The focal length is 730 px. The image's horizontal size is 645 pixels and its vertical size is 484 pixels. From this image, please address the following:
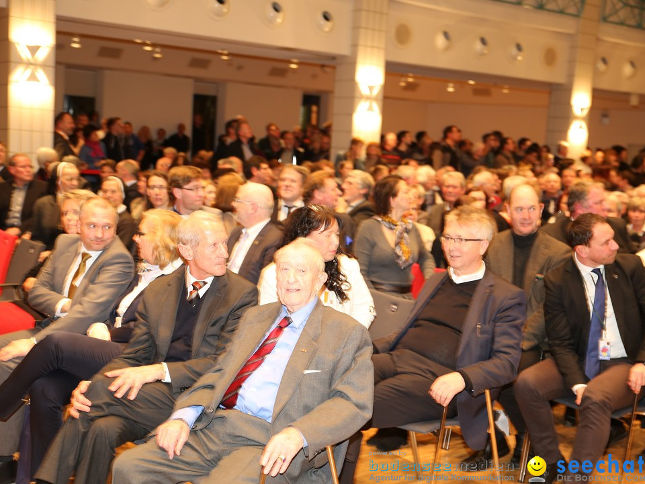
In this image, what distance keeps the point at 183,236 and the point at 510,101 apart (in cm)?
2059

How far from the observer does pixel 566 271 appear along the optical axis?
4.01 m

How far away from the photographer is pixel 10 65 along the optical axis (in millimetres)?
9060

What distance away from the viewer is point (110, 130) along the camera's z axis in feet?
41.8

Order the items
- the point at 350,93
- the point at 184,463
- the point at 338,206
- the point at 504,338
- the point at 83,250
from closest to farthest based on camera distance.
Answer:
1. the point at 184,463
2. the point at 504,338
3. the point at 83,250
4. the point at 338,206
5. the point at 350,93

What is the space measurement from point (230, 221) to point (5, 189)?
8.82ft

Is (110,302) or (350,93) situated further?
(350,93)

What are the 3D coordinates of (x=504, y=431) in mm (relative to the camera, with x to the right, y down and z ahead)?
(1067, 1115, 4300)

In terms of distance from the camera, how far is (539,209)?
4758 millimetres

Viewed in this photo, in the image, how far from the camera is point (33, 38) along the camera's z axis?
9146 millimetres

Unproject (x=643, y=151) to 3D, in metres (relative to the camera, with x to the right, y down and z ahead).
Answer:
(6.25, -1.76, 14.25)

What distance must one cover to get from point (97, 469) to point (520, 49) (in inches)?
523

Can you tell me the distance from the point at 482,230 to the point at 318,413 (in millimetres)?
1461

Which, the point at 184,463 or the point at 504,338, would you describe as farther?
the point at 504,338

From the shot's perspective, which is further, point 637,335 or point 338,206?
point 338,206

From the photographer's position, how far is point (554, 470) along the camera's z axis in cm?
380

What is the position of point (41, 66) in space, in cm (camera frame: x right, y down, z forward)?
(-359, -224, 934)

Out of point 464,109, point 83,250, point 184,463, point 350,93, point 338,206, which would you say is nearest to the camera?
point 184,463

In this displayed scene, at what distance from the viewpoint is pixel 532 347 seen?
4.18 meters

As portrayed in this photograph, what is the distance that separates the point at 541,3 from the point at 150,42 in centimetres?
754

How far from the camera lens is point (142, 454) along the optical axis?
9.14 ft

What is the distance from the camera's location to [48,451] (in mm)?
3173

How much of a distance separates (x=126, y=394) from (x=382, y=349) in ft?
4.51
